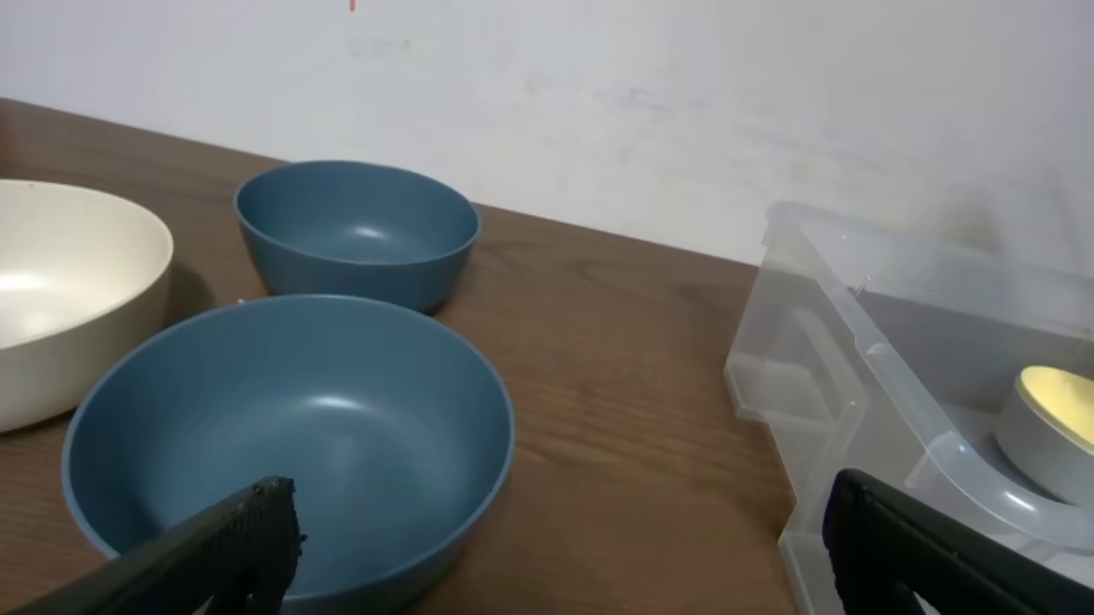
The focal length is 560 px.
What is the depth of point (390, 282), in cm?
35.2
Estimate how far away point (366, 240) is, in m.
0.473
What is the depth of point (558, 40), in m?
0.520
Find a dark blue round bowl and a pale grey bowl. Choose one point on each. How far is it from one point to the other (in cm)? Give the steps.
Dark blue round bowl: at (293, 445), depth: about 28.6 cm
Pale grey bowl: at (1026, 462), depth: about 38.8 cm
Difference across the image: about 47.1 cm
Depth difference = 38.8 - 28.6 = 10.2 cm
Straight-line distance = sqrt(difference across the image^2 + depth difference^2) = sqrt(47.1^2 + 10.2^2) = 48.2 cm
